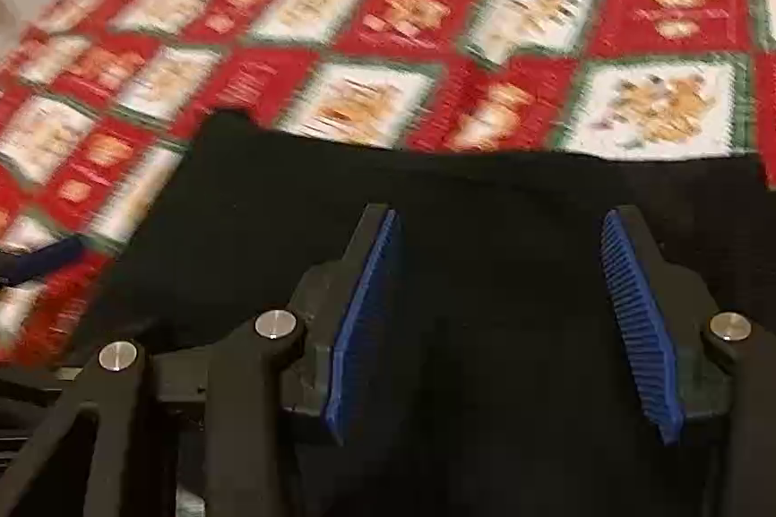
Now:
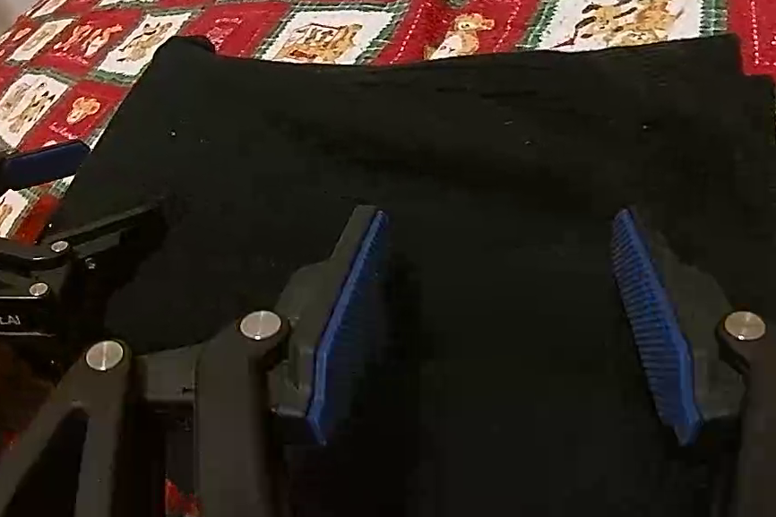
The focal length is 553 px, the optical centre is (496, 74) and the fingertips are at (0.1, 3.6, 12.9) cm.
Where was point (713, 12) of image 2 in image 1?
[742, 100]
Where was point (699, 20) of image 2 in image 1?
[729, 109]
